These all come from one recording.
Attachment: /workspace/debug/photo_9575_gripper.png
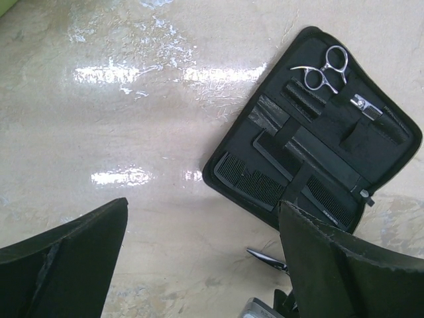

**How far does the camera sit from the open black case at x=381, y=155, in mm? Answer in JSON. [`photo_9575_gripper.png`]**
{"result_mm": 334}

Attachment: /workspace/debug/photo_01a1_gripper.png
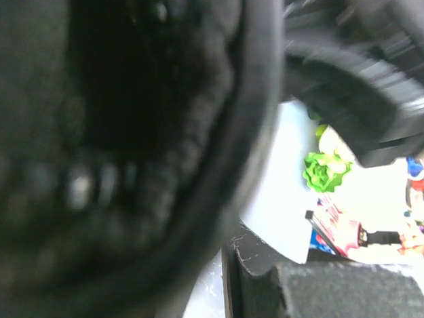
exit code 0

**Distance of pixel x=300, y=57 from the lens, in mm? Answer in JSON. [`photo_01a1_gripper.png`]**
{"result_mm": 121}

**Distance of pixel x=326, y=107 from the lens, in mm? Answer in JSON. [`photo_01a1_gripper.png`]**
{"result_mm": 128}

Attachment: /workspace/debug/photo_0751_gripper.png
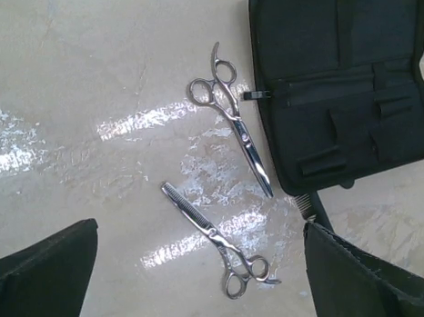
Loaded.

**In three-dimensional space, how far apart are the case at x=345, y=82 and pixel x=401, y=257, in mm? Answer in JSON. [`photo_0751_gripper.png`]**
{"result_mm": 230}

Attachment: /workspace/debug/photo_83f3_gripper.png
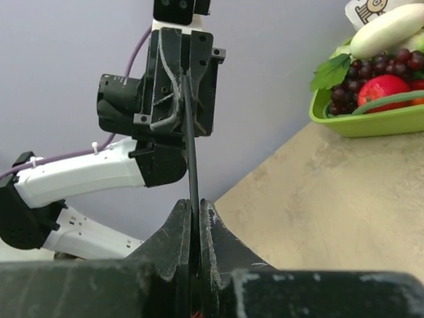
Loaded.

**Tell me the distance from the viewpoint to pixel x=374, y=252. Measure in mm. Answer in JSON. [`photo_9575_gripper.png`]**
{"result_mm": 75}

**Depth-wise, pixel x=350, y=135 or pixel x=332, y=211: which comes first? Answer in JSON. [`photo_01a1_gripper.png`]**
{"result": "pixel x=350, y=135"}

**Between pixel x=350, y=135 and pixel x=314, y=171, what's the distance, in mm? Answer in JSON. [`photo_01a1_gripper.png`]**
{"result_mm": 703}

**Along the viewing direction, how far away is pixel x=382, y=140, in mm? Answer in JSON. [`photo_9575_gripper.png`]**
{"result_mm": 327}

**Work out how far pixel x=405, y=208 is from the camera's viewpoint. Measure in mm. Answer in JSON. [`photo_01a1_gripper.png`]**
{"result_mm": 2103}

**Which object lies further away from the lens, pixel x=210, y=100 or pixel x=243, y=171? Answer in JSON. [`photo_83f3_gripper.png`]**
{"result": "pixel x=243, y=171"}

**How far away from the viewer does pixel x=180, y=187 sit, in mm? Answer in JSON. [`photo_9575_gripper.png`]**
{"result_mm": 314}

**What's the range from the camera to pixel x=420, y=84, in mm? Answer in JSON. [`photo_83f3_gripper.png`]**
{"result_mm": 531}

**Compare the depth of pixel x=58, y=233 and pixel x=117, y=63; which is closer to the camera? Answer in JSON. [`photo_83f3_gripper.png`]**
{"result": "pixel x=58, y=233"}

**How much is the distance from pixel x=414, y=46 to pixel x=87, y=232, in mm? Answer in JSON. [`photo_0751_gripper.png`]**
{"result_mm": 435}

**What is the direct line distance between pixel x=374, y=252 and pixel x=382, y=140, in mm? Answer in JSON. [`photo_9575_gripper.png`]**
{"result_mm": 307}

